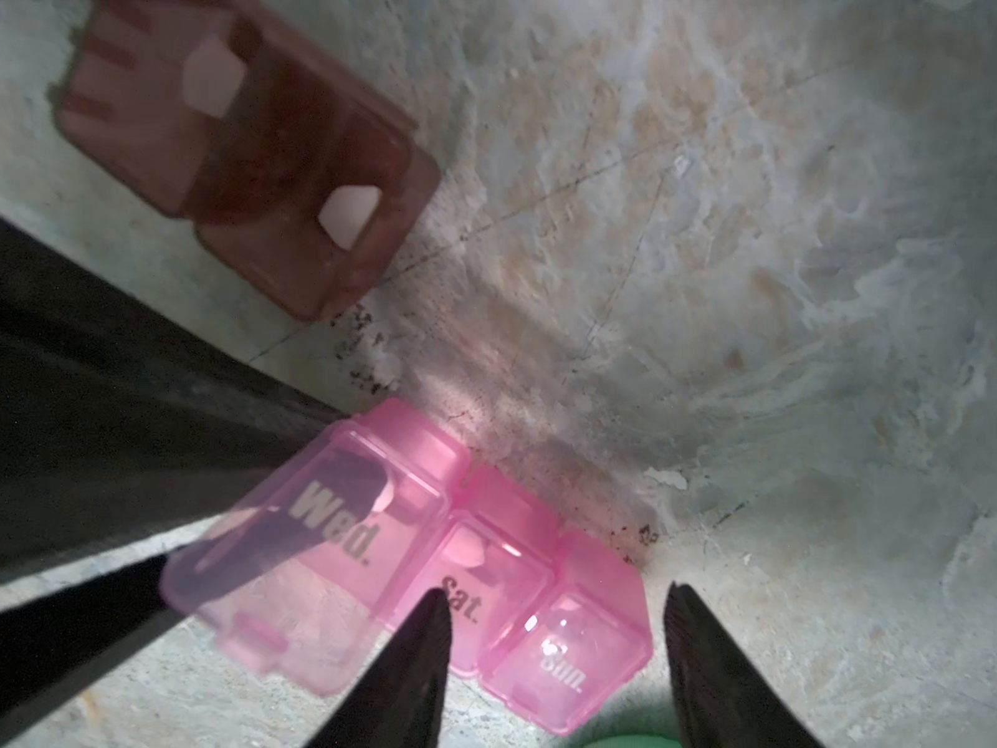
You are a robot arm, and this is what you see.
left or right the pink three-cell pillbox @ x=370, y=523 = left
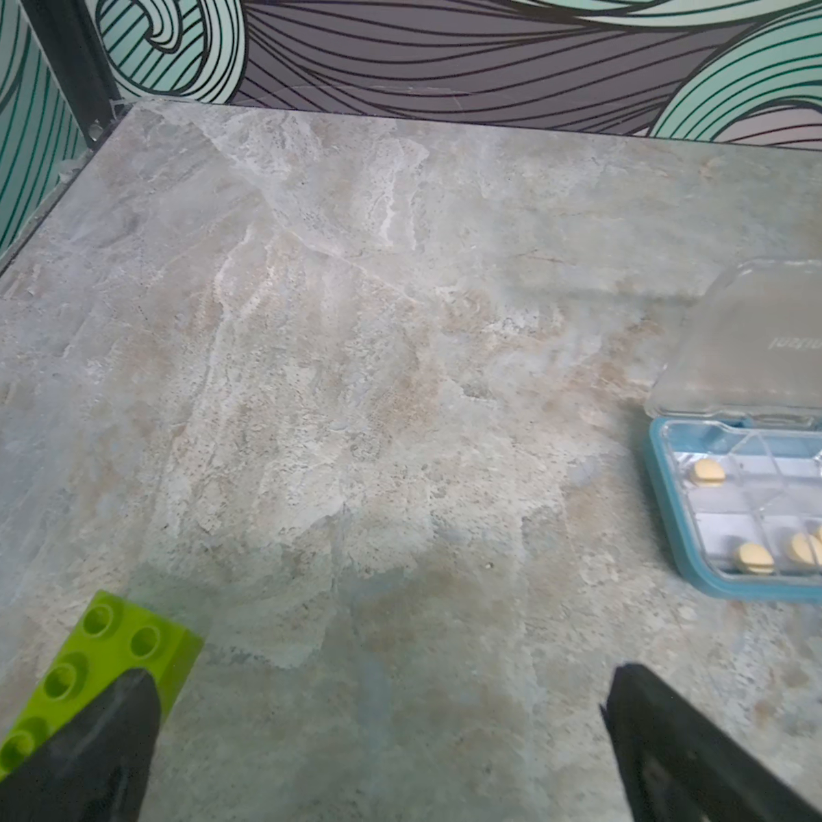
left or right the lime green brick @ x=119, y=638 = left
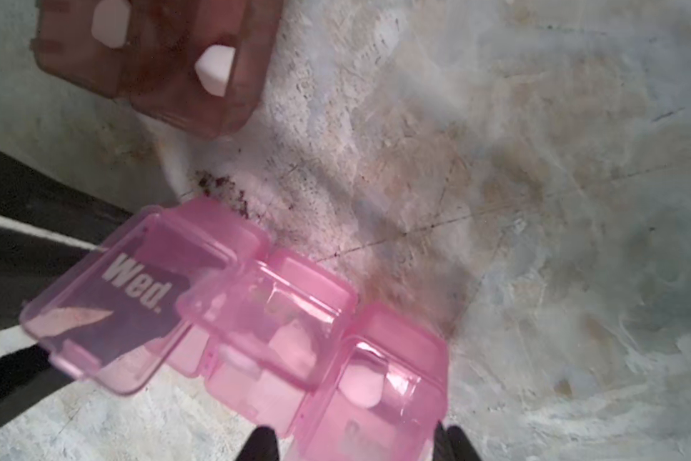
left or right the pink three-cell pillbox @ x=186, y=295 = left
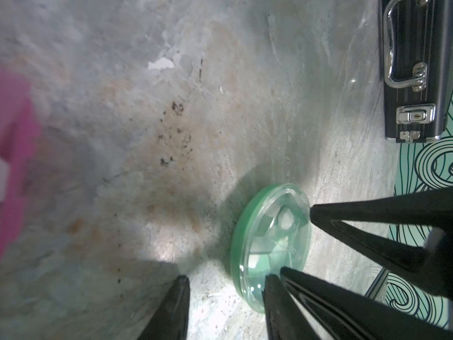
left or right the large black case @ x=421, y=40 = right
